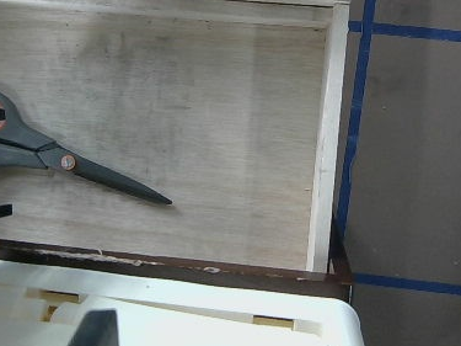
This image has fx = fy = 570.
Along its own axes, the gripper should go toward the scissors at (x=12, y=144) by 7.2 inches left and 0.3 inches up.
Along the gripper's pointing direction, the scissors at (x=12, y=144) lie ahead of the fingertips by 10.0 inches.
